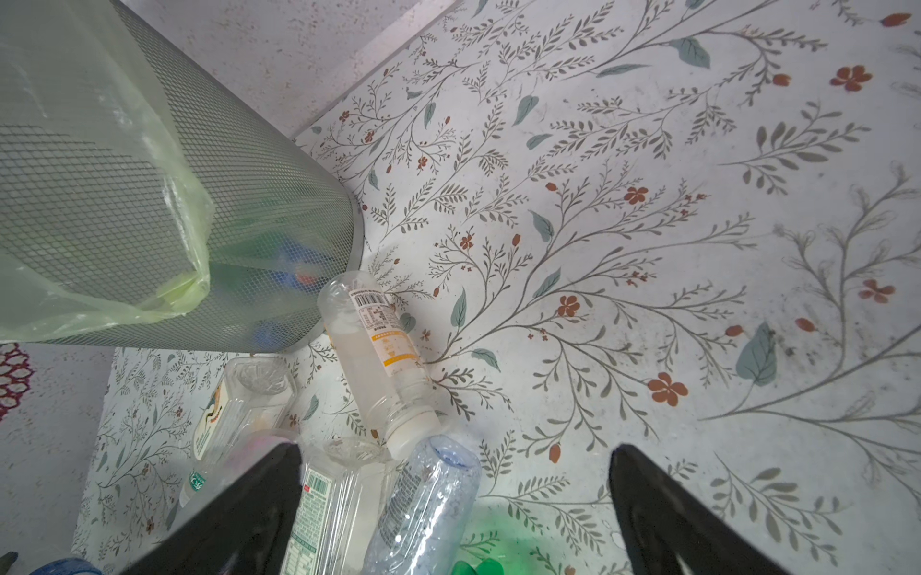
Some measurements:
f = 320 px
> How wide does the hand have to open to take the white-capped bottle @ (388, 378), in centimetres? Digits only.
5.6
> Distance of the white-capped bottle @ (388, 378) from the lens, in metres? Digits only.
0.232
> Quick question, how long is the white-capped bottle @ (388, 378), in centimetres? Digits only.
14.5
